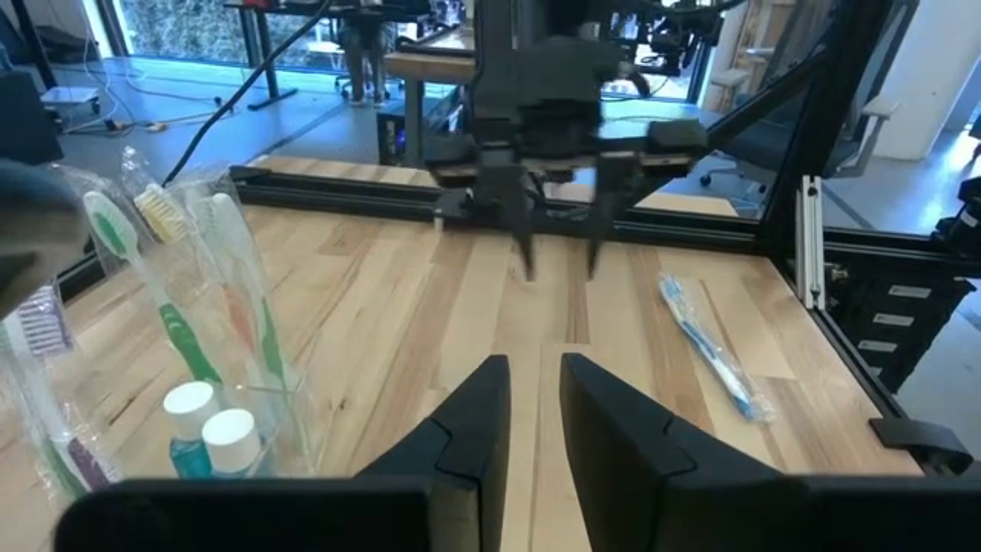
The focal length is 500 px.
the toothbrush seen at column 672, row 292 less than 20 cm from the end effector fingertips
Answer: No
